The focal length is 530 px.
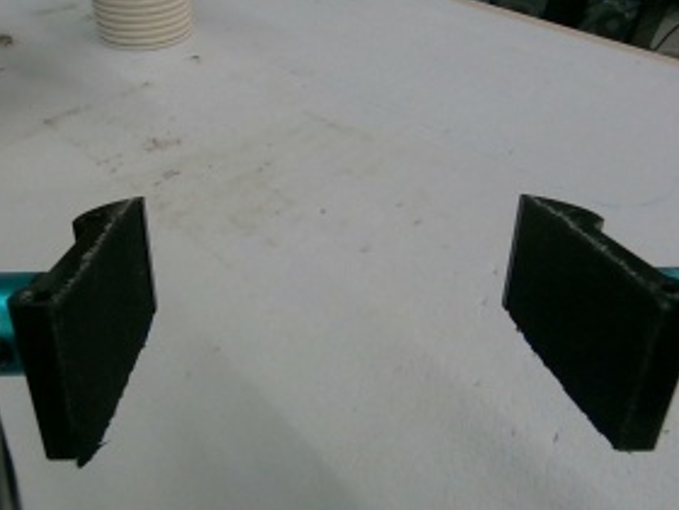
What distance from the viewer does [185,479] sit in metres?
0.155

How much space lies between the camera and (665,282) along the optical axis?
0.079m

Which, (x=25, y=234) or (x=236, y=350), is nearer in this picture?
(x=236, y=350)

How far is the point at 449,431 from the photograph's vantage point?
0.175m

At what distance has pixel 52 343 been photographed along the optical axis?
68mm

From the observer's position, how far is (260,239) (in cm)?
23.5

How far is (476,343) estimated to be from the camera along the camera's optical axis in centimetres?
20.2

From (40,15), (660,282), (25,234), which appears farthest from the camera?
(40,15)

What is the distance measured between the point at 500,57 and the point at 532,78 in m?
0.036

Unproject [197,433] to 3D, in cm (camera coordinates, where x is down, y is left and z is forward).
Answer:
(5.8, 4.6, 16.6)

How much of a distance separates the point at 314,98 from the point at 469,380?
213 mm

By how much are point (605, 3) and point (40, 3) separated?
1.524 m

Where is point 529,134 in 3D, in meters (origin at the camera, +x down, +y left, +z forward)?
(-0.069, -0.109, 0.316)

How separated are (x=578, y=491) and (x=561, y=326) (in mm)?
95

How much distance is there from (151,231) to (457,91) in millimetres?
222

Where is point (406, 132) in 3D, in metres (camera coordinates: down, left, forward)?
(-0.070, -0.038, 0.310)

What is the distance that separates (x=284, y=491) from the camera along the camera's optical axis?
15.5cm

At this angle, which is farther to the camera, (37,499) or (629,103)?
(629,103)

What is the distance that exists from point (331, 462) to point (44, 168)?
213 millimetres

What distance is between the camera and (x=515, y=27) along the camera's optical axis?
438 mm

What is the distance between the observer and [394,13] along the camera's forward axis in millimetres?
452

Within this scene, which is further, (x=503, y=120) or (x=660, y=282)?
(x=503, y=120)

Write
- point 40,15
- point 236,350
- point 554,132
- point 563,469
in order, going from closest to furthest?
point 563,469 → point 236,350 → point 554,132 → point 40,15
